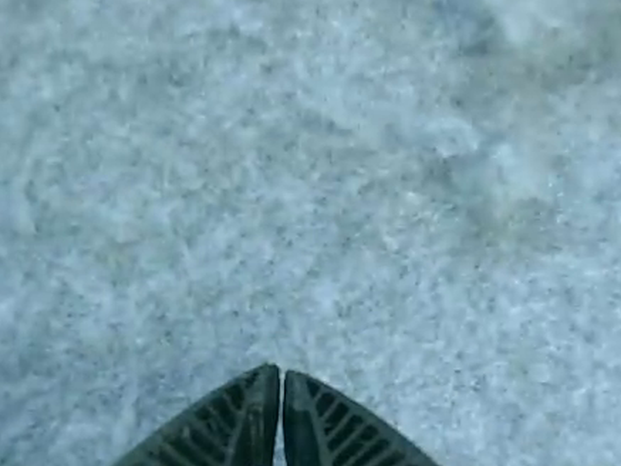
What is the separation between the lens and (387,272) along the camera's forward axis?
143mm

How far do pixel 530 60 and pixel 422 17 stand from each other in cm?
2.7

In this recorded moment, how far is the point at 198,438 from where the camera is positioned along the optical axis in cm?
10.2

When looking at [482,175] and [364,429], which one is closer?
[364,429]

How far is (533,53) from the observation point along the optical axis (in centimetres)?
15.2

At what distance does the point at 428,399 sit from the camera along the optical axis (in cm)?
13.6

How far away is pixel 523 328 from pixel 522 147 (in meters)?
0.042

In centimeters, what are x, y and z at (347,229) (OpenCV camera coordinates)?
(0.8, -0.1, 14.6)

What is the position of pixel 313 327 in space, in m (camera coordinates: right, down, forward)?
(0.001, 0.021, 0.142)

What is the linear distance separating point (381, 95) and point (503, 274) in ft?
0.165

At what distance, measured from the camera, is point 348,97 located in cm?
15.3

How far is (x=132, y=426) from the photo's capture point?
140 mm

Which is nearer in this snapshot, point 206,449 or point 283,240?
point 206,449

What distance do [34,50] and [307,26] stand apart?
6.7cm

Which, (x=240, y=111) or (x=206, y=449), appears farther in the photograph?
(x=240, y=111)

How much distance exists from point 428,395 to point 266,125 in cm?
7.2

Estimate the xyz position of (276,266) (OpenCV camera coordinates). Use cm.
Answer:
(-0.8, 0.8, 14.6)

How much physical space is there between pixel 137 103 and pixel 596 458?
0.428 ft

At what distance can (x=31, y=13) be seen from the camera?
0.163 m

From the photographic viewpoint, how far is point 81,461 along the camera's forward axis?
139 mm

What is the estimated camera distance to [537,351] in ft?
0.450
